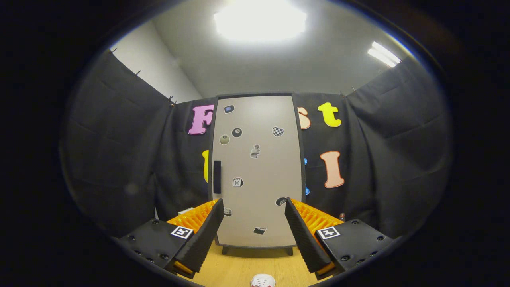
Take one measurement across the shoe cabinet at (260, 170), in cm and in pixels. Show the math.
Actual size ≈ 35.6 cm
Opposite edges: (210, 171), (304, 170)
Apparent size = √((304 − 210)² + (171 − 170)²) = 94 px
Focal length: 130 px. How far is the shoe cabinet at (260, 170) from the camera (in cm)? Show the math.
Distance = focal length × actual size / apparent size = 130 × 35.6 / 94 = 49.2 cm
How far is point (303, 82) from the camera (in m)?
1.909
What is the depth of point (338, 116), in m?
0.957
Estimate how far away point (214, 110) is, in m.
0.549
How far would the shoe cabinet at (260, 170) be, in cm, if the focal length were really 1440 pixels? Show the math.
Distance = focal length × actual size / apparent size = 1440 × 35.6 / 94 = 545.4 cm
